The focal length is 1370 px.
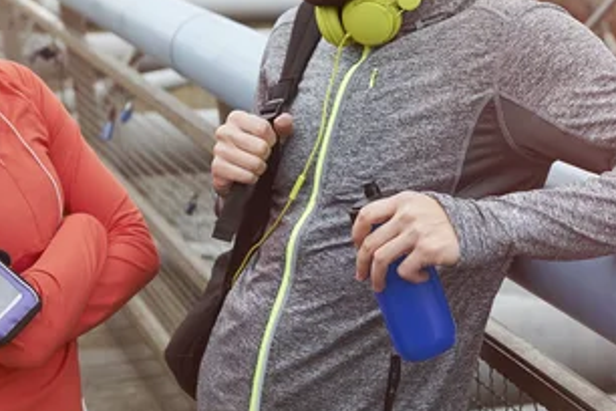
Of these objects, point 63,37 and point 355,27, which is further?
point 63,37

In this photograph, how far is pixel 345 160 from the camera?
4.82 feet

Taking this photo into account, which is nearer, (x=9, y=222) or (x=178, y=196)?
(x=9, y=222)

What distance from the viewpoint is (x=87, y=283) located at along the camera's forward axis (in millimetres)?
1728

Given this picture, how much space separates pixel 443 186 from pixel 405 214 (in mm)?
204

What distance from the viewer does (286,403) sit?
153 cm

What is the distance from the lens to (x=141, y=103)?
123 inches

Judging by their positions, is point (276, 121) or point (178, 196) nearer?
point (276, 121)

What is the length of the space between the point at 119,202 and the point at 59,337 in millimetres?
291

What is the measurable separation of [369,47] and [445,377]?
368 mm

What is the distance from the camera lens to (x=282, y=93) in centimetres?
156

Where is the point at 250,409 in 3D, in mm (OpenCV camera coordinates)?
(-65, 231, 1555)

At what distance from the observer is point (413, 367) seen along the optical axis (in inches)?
58.3

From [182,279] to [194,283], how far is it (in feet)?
0.75

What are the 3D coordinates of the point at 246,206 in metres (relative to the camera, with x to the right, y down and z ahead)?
(-0.07, 0.00, 1.56)

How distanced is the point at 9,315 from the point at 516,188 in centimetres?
59

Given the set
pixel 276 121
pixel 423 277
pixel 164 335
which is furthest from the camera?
pixel 164 335

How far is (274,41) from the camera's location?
5.64 ft

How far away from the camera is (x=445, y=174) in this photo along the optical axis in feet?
4.68

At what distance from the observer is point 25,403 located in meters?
1.69

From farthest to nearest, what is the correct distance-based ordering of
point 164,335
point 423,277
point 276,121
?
point 164,335 > point 276,121 > point 423,277

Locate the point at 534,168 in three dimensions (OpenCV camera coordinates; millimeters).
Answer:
(242, -40, 1455)

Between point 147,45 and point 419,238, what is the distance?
5.05 feet
